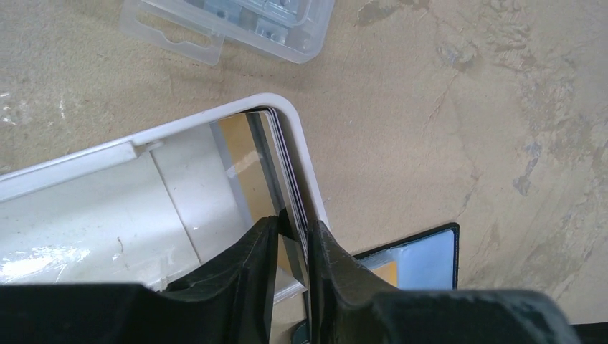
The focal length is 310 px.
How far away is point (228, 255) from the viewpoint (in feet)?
0.312

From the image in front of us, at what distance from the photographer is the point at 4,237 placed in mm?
151

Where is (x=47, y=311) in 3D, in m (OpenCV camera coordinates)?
(-0.027, 0.014, 0.031)

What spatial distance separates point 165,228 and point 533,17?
35.3cm

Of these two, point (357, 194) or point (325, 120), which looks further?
point (357, 194)

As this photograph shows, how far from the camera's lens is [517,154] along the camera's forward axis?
310mm

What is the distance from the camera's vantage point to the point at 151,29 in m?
0.160

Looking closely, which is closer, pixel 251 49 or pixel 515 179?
pixel 251 49

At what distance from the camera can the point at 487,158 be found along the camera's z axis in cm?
29.1

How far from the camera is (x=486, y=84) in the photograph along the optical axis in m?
0.271

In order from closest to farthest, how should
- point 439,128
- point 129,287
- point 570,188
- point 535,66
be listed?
point 129,287
point 439,128
point 535,66
point 570,188

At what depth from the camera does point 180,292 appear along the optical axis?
2.49 inches

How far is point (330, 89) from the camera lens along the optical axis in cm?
21.1

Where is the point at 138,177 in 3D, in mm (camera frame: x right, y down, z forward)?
(-94, 1, 168)

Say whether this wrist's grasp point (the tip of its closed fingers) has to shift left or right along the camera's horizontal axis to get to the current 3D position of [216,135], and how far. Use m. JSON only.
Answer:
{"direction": "left", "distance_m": 0.046}

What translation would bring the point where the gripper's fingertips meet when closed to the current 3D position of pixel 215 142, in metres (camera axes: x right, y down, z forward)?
(-0.047, -0.043, 0.032)

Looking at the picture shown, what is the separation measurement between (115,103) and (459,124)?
0.842ft

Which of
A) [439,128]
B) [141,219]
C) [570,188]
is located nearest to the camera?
[141,219]

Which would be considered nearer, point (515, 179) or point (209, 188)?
point (209, 188)

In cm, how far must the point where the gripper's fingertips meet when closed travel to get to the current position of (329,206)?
8.4

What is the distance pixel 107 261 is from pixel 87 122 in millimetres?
77

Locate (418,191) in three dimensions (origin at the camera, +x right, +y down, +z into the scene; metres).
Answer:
(0.094, 0.015, 0.264)

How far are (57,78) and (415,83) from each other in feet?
0.744

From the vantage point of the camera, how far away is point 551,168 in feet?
1.114

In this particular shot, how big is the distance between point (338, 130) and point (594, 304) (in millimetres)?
526

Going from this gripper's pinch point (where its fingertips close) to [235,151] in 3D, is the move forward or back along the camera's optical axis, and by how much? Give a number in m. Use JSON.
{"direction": "forward", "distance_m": 0.034}

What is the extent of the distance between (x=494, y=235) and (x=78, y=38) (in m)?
0.377
